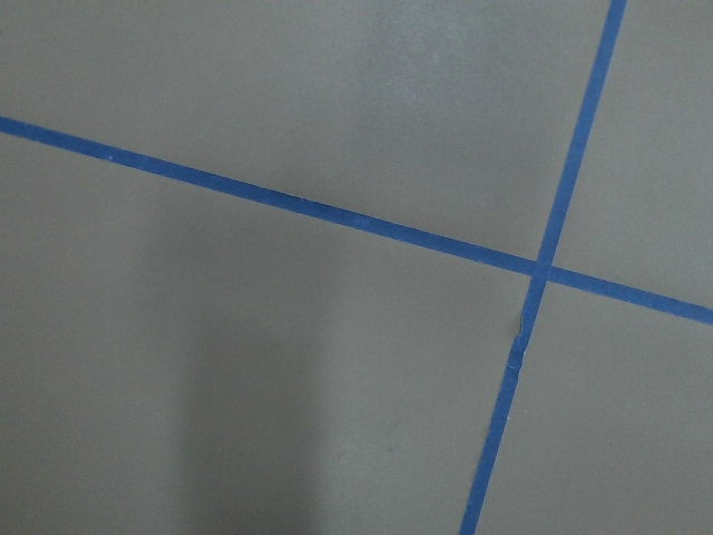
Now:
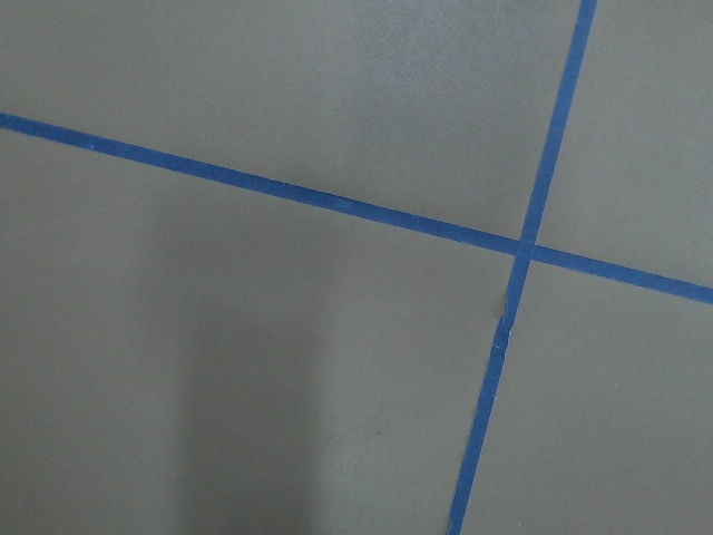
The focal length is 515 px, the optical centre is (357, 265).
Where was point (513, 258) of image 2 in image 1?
[529, 278]
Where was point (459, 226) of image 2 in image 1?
[476, 246]
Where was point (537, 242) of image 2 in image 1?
[554, 263]
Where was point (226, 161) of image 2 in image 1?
[245, 175]
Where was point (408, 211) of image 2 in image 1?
[425, 229]
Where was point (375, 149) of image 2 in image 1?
[394, 167]
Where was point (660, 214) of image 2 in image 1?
[677, 238]
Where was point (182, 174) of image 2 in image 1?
[200, 187]
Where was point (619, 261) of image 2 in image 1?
[636, 284]
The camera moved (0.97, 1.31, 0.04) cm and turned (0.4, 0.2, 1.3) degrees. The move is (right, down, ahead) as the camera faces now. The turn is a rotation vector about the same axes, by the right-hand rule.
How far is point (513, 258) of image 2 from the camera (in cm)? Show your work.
Match in image 1: (529, 278)
Lens distortion: small
Corrected for the turn = (529, 278) rotated by (-0.4, -0.2, -1.3) degrees = (527, 278)
Parallax in y = 278 - 258 = 20 px
Pixels from centre = 278 - 265 = 13 px
Depth = (focal length × move down - pixels from centre × move ahead) / parallax = (515 × 1.31 - 13 × 0.04) / 20 = (674.65 - 0.52) / 20 = 674.13 / 20 = 33.7 cm
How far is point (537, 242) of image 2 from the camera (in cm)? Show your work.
Match in image 1: (554, 263)
Lens distortion: small
Corrected for the turn = (554, 263) rotated by (-0.4, -0.2, -1.3) degrees = (552, 262)
Parallax in y = 262 - 242 = 20 px
Pixels from centre = 262 - 265 = -3 px
Depth = (focal length × move down - pixels from centre × move ahead) / parallax = (515 × 1.31 - (-3) × 0.04) / 20 = (674.65 - (-0.12)) / 20 = 674.77 / 20 = 33.7 cm
